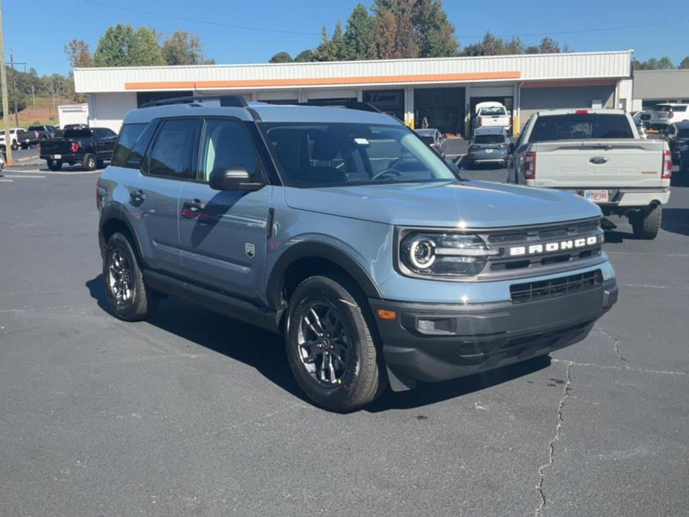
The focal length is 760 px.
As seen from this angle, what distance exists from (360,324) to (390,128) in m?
2.37

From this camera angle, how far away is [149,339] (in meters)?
6.77

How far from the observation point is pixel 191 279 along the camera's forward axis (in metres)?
6.21

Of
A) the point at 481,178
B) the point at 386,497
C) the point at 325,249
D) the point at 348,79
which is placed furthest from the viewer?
the point at 348,79

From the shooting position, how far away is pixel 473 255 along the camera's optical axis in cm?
436

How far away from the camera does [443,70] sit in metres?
48.2

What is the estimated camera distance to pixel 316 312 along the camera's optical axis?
16.5 ft

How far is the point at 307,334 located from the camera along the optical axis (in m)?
5.12

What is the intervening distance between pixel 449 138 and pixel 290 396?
151 ft

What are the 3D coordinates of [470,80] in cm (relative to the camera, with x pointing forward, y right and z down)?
(4794, 795, -1122)

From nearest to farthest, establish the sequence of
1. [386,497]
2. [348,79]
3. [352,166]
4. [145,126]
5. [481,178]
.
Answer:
[386,497], [352,166], [145,126], [481,178], [348,79]

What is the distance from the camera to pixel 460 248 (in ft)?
14.3

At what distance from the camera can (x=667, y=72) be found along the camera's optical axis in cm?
7038

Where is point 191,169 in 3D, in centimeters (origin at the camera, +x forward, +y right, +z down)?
(632, -128, -74)

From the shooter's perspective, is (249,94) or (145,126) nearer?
(145,126)

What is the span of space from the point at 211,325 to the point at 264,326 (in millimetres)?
1925

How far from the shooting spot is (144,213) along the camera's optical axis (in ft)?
22.3

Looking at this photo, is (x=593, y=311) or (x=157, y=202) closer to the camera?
(x=593, y=311)

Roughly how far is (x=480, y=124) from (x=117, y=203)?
38.4 m

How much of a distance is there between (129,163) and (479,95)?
150 feet

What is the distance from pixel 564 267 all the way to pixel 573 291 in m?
0.16

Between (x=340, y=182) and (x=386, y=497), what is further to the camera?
(x=340, y=182)

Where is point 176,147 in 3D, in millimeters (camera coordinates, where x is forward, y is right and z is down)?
(6598, -1457, -968)
